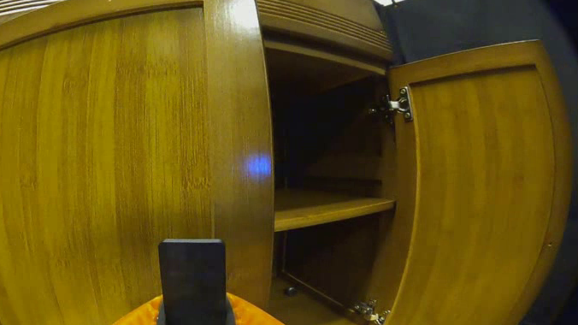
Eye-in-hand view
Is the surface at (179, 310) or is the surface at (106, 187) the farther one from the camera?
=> My answer is the surface at (106, 187).
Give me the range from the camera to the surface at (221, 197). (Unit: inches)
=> I'd estimate 5.5 inches.
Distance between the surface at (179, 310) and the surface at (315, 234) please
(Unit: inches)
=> Close to 18.5 inches.
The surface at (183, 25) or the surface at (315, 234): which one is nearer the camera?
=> Going with the surface at (183, 25).
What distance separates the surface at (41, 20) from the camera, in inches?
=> Maybe 4.0 inches.
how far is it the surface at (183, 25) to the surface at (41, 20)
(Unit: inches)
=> That's roughly 4.1 inches.
